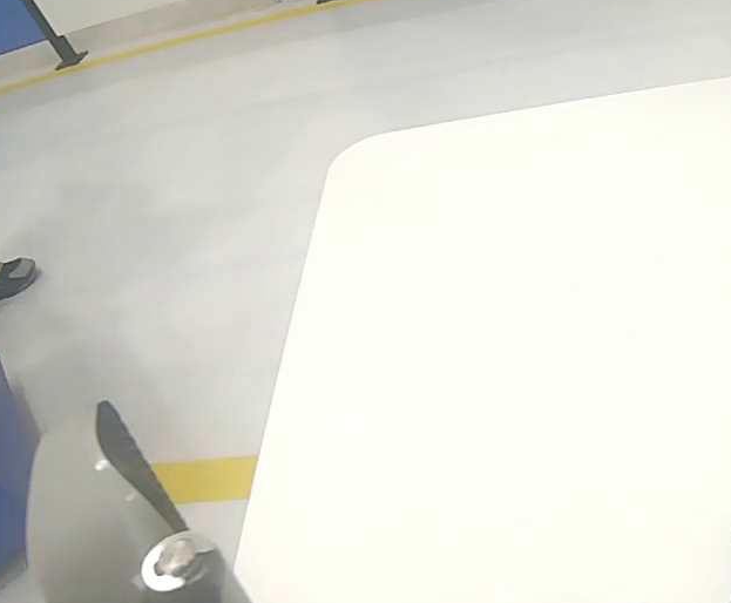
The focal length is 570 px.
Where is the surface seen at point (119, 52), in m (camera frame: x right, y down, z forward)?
(-1.221, -1.236, 3.368)

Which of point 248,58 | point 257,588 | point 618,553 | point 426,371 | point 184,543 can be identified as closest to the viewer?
point 184,543

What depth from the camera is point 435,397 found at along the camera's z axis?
34.5 centimetres

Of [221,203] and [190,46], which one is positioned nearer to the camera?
[221,203]

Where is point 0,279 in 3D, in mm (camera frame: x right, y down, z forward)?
(-1180, -57, 2115)

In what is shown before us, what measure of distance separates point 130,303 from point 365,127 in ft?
3.19

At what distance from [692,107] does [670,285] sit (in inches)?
8.07

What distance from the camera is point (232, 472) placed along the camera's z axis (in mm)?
1307

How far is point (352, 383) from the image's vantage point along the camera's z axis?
14.90 inches

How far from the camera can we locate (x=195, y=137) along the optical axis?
8.211ft

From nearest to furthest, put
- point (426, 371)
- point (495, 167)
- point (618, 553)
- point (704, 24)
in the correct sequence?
point (618, 553) < point (426, 371) < point (495, 167) < point (704, 24)

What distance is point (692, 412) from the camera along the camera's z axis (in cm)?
27.4

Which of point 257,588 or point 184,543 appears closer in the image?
point 184,543

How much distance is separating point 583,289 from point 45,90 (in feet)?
11.90

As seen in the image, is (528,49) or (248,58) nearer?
(528,49)

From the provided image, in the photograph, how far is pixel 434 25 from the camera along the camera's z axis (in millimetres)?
2515

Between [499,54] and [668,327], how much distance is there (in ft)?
6.88

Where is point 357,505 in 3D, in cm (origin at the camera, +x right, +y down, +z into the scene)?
(-0.6, 11.1, 30.5)

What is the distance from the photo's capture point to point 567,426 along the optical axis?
296 mm

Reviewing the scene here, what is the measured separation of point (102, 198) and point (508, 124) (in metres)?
2.18

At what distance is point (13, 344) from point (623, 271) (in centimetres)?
201.9

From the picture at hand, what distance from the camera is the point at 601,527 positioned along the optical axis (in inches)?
9.67

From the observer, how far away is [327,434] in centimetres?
35.1
